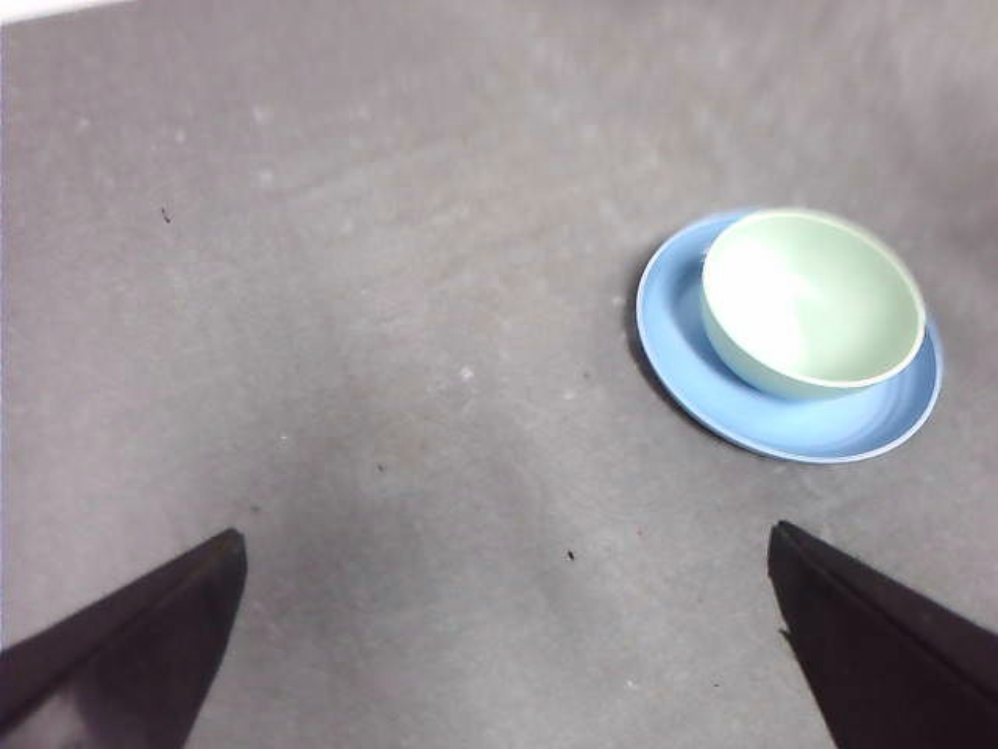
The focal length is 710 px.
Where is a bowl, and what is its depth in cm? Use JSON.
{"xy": [813, 308], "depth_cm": 50.1}
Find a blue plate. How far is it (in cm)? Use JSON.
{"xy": [861, 425], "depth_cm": 45.3}
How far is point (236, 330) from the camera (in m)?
0.467
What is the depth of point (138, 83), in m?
0.587
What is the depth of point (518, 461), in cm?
43.1
